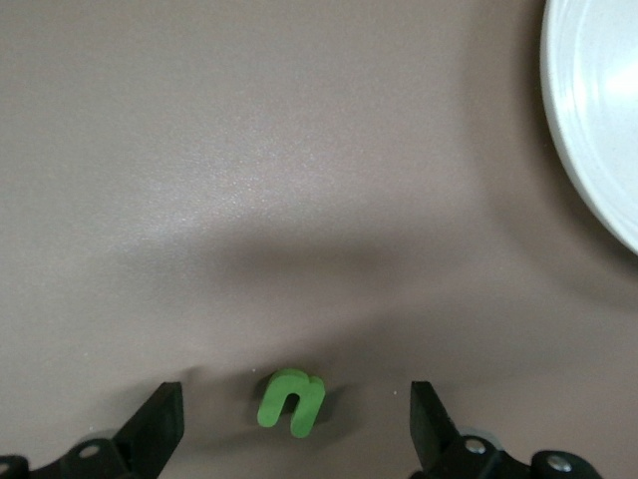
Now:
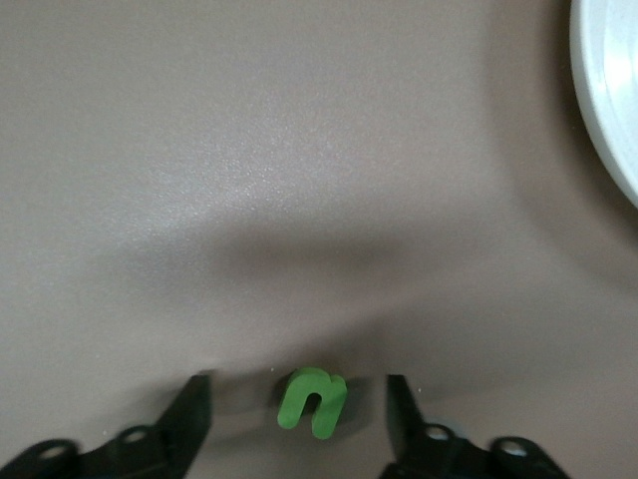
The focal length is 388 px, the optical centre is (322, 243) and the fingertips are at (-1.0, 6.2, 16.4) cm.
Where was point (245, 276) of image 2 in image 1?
[230, 281]
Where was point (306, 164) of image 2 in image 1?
[290, 174]
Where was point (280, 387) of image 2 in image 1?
[261, 386]
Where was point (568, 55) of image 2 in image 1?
[539, 77]
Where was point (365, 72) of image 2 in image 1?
[348, 88]
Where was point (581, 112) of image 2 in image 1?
[550, 131]
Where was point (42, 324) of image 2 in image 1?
[33, 323]
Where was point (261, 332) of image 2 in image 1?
[244, 334]
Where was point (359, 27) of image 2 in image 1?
[343, 46]
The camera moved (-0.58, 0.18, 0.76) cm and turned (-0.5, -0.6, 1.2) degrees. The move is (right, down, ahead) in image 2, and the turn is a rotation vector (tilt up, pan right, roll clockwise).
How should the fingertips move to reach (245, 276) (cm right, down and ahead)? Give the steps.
Same point in image 1: (230, 281)
Lens distortion: small
Without the rotation = (230, 281) rotated by (0.5, 0.6, -1.2) degrees = (235, 279)
Parallax in x = 235 - 245 = -10 px
Pixels from centre = 235 - 322 = -87 px
Depth = (focal length * move right - pixels from centre * move ahead) / parallax = (388 * (-0.58) - (-87) * 0.76) / (-10) = (-225.04 - (-66.12)) / (-10) = -158.92 / (-10) = 15.9 cm
Right of the camera = (x - centre x) * depth / focal length = (245 - 322) * 15.9 / 388 = -3.2 cm
Down from the camera = (y - centre y) * depth / focal length = (276 - 243) * 15.9 / 388 = 1.4 cm
From the fingertips = (right, down, depth) - fingertips = (-3.2, 1.4, 15.9) - (-1.0, 6.2, 16.4) = (-2.2, -4.8, -0.5) cm
If I closed now, would that point be between the fingertips? no
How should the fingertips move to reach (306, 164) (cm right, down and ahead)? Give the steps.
Same point in image 1: (290, 174)
Lens distortion: small
Without the rotation = (290, 174) rotated by (0.5, 0.6, -1.2) degrees = (293, 171)
Parallax in x = 293 - 306 = -13 px
Pixels from centre = 293 - 322 = -29 px
Depth = (focal length * move right - pixels from centre * move ahead) / parallax = (388 * (-0.58) - (-29) * 0.76) / (-13) = (-225.04 - (-22.04)) / (-13) = -203 / (-13) = 15.6 cm
Right of the camera = (x - centre x) * depth / focal length = (306 - 322) * 15.6 / 388 = -0.6 cm
Down from the camera = (y - centre y) * depth / focal length = (164 - 243) * 15.6 / 388 = -3.2 cm
From the fingertips = (right, down, depth) - fingertips = (-0.6, -3.2, 15.6) - (-1.0, 6.2, 16.4) = (0.4, -9.4, -0.8) cm
If I closed now, would that point be between the fingertips? no
